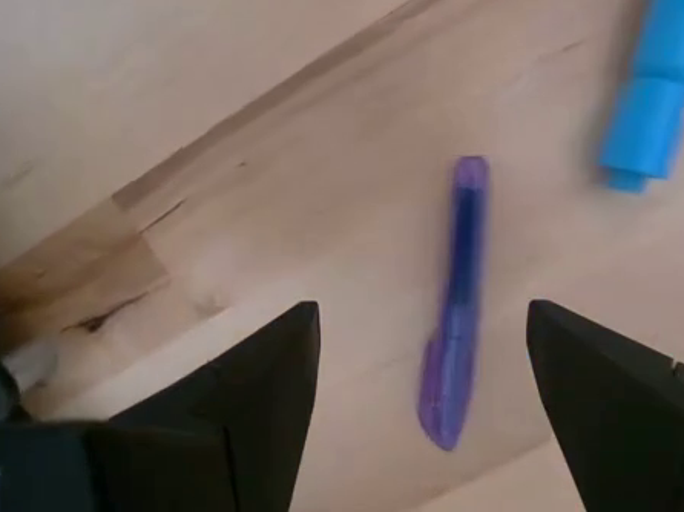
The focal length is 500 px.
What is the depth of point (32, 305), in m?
0.15
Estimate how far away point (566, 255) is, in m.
0.15
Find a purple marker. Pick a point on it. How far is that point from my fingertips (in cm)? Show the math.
Where the fingertips would meet: pixel (428, 327), depth ≈ 11.0 cm
Purple marker: pixel (454, 301), depth ≈ 14.9 cm
Forward = object depth - fingertip depth = 14.9 - 11.0 = 3.9 cm
Right of the fingertips ≈ 1.1 cm
Down from the fingertips ≈ -0.1 cm
Distance = sqrt(forward^2 + right^2 + down^2) = sqrt(3.9^2 + 1.1^2 + (-0.1)^2) = 4.1 cm
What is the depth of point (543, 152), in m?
0.14
